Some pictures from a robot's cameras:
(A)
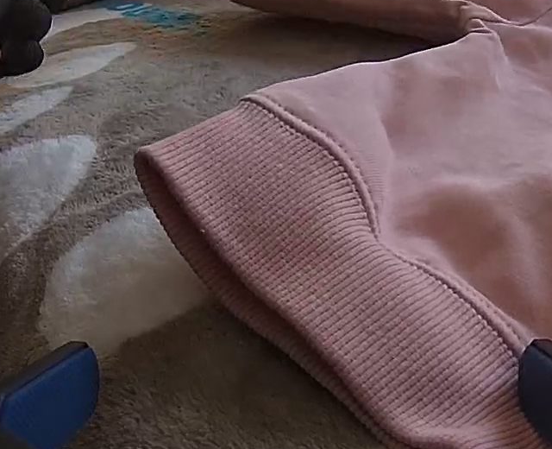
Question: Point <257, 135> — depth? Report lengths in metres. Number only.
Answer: 0.188

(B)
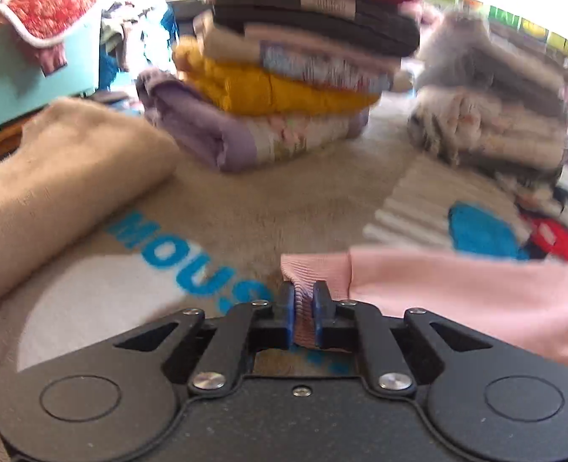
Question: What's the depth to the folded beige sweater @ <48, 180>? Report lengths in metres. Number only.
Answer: 0.166

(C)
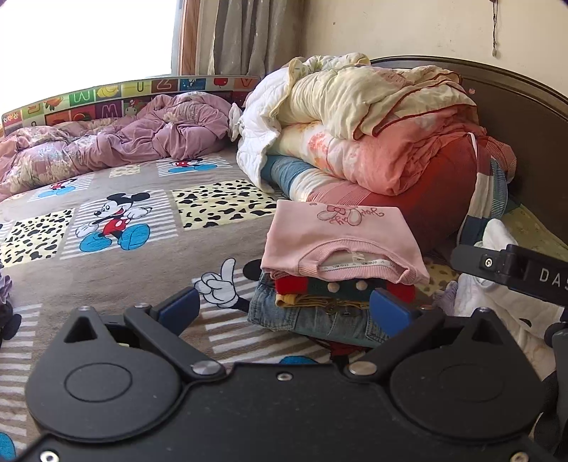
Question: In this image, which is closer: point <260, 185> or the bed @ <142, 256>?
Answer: bed @ <142, 256>

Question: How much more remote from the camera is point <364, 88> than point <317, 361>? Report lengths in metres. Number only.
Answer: 0.186

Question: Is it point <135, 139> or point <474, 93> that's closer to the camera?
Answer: point <474, 93>

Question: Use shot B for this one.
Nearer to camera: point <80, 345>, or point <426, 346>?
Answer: point <426, 346>

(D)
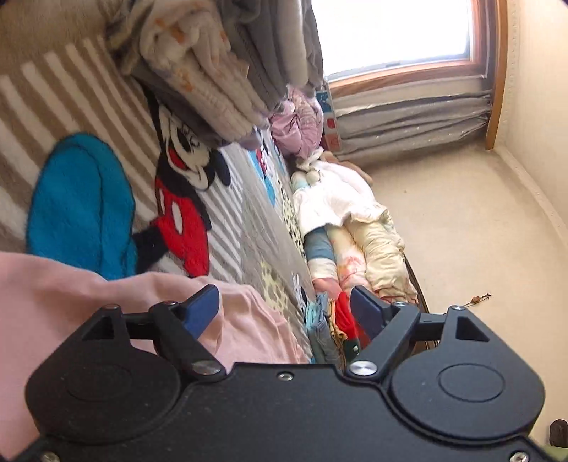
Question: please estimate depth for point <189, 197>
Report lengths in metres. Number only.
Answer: 0.245

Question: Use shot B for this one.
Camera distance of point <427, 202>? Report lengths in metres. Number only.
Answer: 0.259

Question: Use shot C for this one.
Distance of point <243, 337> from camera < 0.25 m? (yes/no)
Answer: no

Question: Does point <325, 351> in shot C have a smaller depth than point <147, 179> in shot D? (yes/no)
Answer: no

